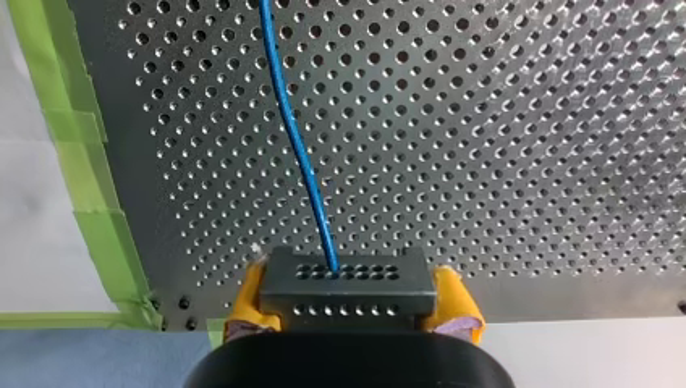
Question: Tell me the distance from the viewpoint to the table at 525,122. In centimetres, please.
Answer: Approx. 37.5 centimetres

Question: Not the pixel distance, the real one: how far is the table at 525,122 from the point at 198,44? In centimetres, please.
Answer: Approx. 24.8 centimetres

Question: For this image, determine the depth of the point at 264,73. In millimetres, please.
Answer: Approx. 352 millimetres

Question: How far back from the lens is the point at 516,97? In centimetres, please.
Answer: Approx. 36.4 centimetres

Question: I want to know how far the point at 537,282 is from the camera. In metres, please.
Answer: Approx. 0.471 metres

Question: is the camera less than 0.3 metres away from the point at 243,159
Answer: No

